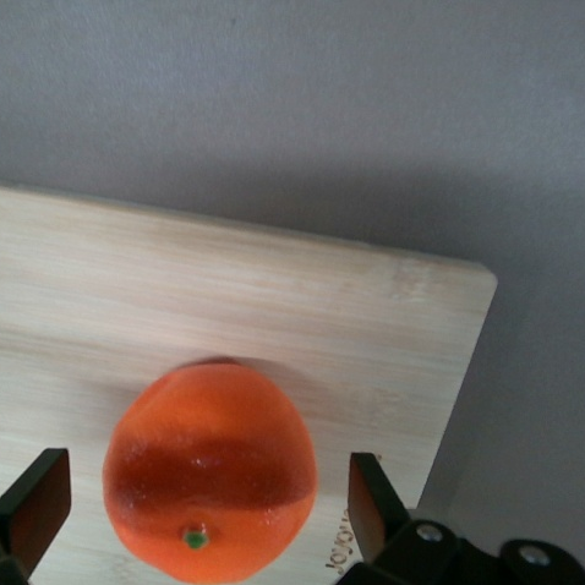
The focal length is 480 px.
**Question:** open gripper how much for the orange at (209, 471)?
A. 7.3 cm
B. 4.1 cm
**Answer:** A

